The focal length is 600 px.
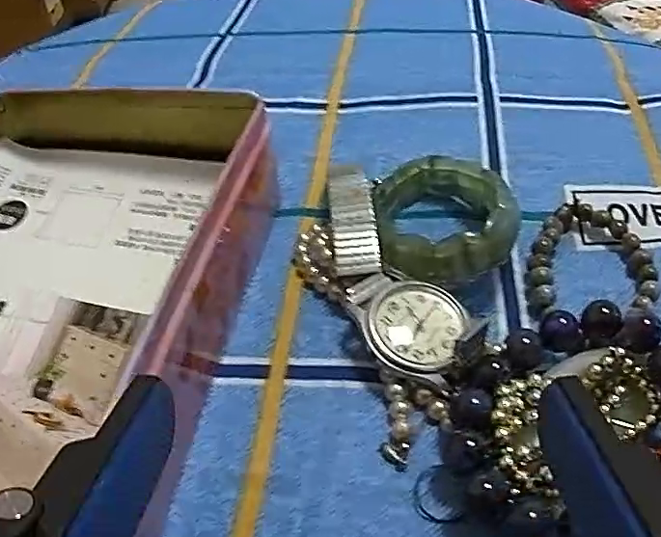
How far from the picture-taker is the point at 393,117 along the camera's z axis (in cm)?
28.0

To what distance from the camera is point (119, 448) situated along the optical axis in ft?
0.296

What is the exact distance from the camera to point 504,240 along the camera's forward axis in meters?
0.194

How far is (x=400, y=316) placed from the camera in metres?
0.184

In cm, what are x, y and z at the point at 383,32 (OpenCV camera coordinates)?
(3.1, -14.1, 33.5)

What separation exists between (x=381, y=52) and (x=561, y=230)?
0.519ft

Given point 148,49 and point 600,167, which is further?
point 148,49

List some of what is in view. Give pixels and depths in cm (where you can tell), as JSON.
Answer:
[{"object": "watch", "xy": [412, 321], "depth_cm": 18.3}, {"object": "printed sheet", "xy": [10, 295], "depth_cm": 21.2}, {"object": "open pink tin", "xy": [242, 180], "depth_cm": 20.0}, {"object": "green bangle", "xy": [449, 220]}]

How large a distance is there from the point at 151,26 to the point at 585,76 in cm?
27.7

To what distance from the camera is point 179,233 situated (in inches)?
9.12

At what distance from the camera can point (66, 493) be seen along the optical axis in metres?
0.077

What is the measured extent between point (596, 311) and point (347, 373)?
0.265 ft

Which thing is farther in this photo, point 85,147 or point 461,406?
point 85,147

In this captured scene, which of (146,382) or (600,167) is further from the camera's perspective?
(600,167)

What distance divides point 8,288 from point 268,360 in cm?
11.3

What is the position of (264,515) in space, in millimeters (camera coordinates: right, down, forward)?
(-19, 70, 156)

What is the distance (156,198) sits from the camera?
245mm

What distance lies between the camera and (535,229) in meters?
0.228
